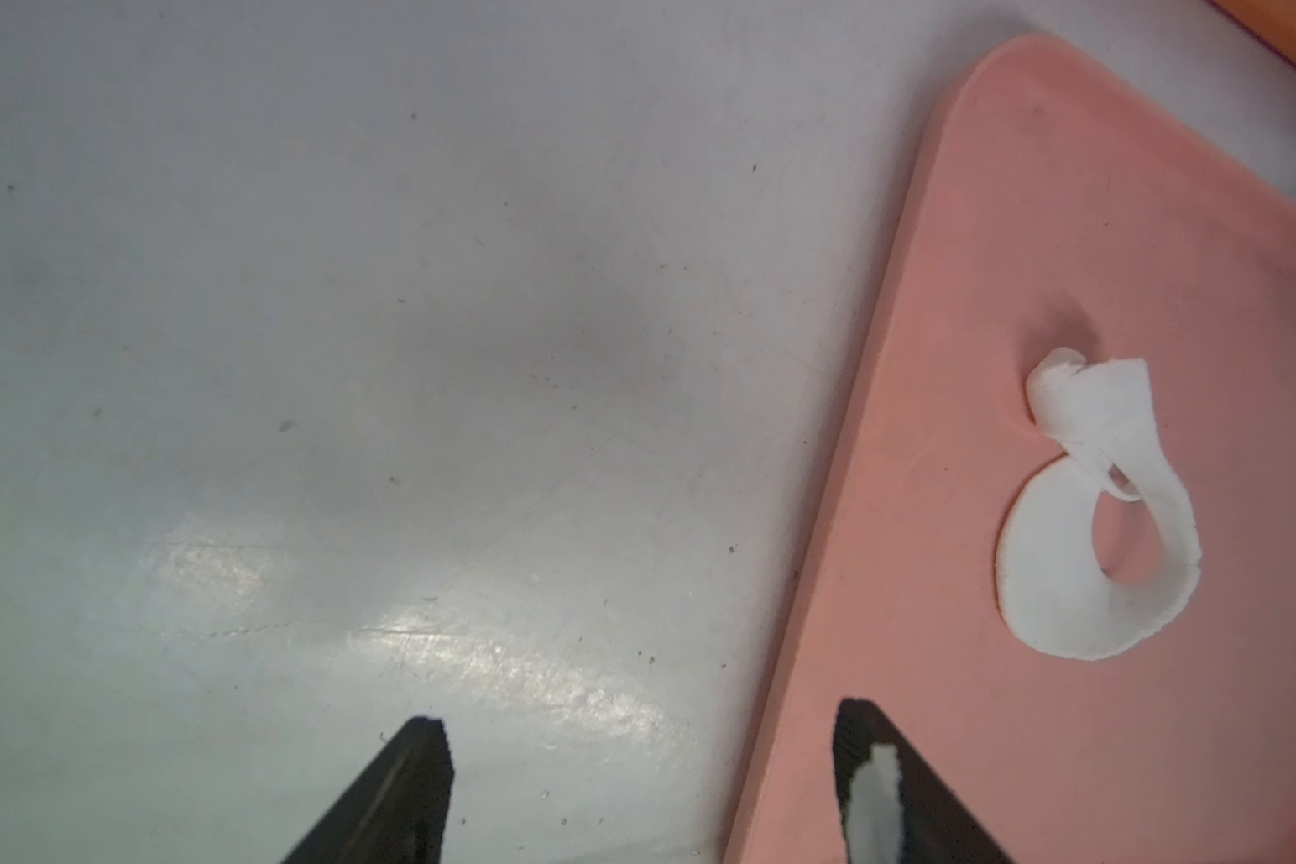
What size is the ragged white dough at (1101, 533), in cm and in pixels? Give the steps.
Physical span ≈ 10.0 cm
Opposite edges: (1084, 659), (1126, 360)
Apparent span = √((1126 - 1084)² + (659 - 360)²) = 302 px
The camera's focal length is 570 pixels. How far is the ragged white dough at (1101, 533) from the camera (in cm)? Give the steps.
Depth = focal length · physical span / apparent span = 570 · 10.0 / 302 = 18.9 cm
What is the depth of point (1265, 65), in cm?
20.0
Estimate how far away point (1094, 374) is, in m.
0.176
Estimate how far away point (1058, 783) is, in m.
0.226
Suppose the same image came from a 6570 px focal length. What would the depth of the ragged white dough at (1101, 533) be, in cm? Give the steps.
Depth = focal length · physical span / apparent span = 6570 · 10.0 / 302 = 217.5 cm
